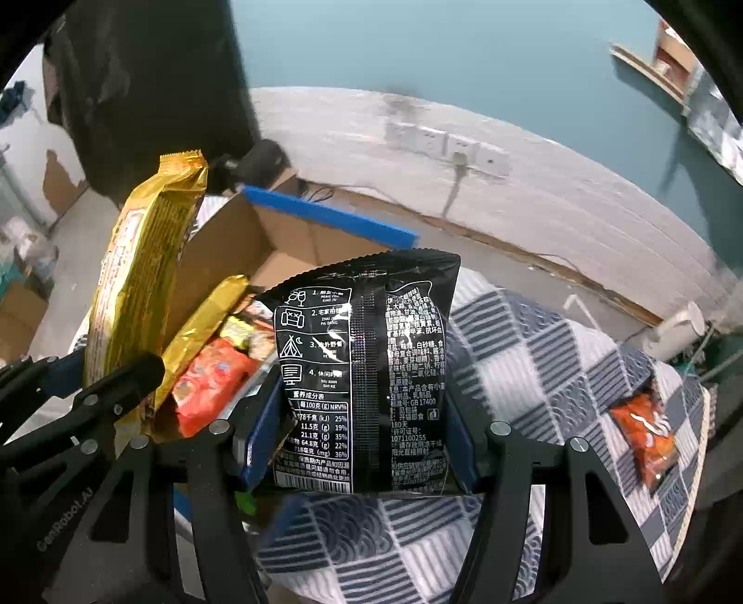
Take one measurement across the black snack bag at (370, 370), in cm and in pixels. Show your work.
Real span ≈ 5.9 cm
Edges: (281, 369), (445, 371)
Span in the image = √((445 − 281)² + (371 − 369)²) = 164 px
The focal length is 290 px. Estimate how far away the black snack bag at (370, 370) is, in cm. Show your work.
Distance = focal length × real span ÷ span in the image = 290 × 5.9 ÷ 164 = 10.4 cm
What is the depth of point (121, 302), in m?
0.094
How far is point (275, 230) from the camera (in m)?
0.359
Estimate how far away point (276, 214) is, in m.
0.327
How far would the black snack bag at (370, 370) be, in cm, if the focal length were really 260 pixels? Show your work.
Distance = focal length × real span ÷ span in the image = 260 × 5.9 ÷ 164 = 9.4 cm
